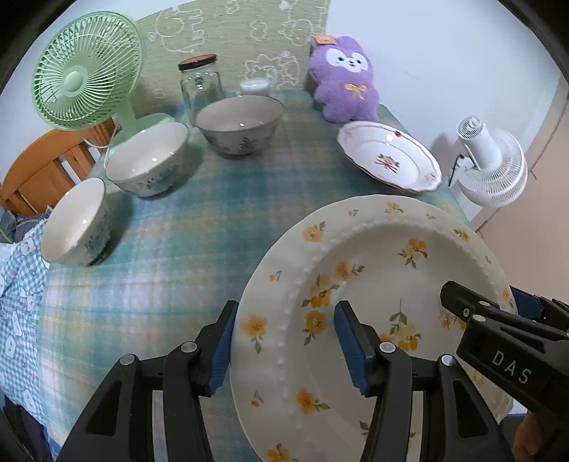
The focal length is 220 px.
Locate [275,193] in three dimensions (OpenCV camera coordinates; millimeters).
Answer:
(-15, -69, 269)

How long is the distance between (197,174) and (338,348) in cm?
28.7

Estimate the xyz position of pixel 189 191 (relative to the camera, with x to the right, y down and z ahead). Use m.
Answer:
(-0.132, -0.076, 0.269)

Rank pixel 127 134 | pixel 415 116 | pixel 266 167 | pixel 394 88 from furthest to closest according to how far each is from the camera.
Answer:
1. pixel 415 116
2. pixel 394 88
3. pixel 127 134
4. pixel 266 167

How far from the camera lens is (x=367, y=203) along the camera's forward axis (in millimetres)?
138

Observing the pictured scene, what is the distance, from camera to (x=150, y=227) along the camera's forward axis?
24.0cm

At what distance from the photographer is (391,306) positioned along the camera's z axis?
12.8cm

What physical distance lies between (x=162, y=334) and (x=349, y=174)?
1.003 feet

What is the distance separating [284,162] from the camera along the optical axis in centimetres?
29.9

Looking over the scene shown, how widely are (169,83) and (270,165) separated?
378 millimetres

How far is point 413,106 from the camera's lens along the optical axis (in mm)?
460

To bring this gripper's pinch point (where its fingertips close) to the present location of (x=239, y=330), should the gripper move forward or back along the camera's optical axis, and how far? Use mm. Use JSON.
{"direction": "back", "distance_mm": 34}

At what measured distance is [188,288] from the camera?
0.670 ft

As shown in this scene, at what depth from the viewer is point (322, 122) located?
1.204 ft

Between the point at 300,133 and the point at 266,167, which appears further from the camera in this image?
the point at 300,133

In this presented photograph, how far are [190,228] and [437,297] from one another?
0.840 feet

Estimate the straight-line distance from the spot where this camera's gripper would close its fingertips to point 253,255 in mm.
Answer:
104

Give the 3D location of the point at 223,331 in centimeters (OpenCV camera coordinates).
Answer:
(-2.8, 3.6, 8.8)

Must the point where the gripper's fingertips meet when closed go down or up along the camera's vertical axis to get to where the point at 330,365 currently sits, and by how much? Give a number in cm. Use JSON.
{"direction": "down", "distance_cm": 3.1}

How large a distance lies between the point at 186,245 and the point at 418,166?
0.37 m

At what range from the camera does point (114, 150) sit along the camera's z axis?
0.31m

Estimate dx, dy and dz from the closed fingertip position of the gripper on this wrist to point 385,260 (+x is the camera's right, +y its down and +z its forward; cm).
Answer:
(6.7, -2.6, 0.7)

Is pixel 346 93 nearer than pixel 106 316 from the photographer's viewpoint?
No

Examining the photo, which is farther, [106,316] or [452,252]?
[106,316]

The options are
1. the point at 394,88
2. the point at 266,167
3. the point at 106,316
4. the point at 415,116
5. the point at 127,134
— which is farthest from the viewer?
the point at 415,116

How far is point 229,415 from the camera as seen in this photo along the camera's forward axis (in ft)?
0.48

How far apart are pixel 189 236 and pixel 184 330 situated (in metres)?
0.11
